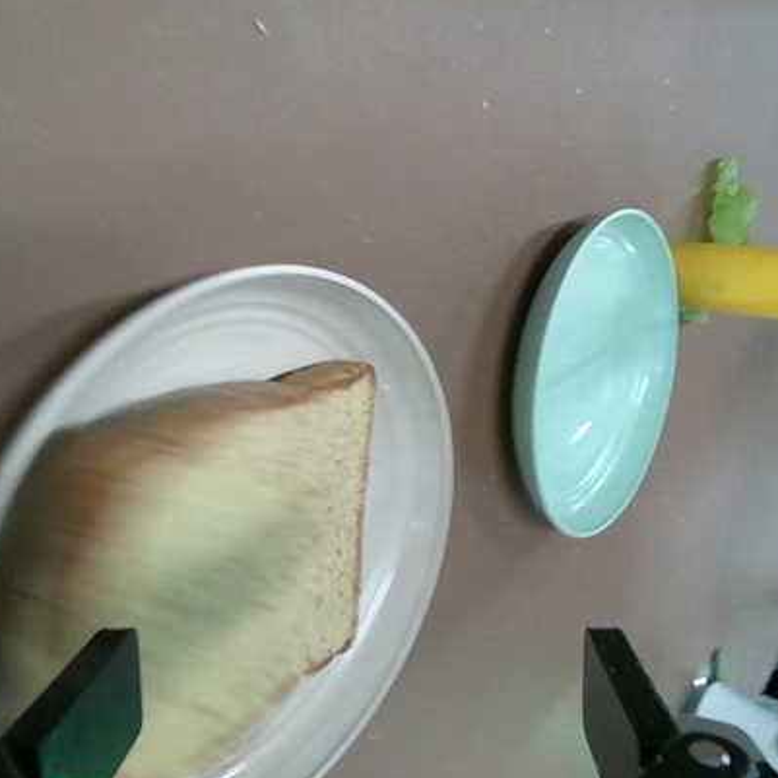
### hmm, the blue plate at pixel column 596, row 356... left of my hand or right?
right

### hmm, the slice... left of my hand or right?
left

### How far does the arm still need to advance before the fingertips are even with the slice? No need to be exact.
0.07 m

